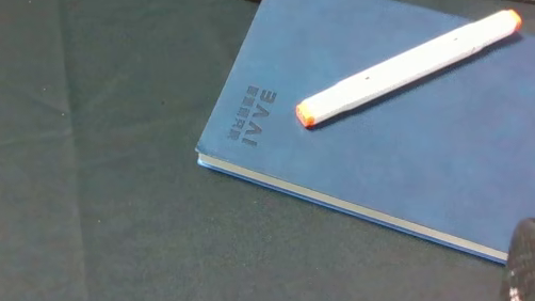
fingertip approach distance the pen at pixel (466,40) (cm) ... 27.3
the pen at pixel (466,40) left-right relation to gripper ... right
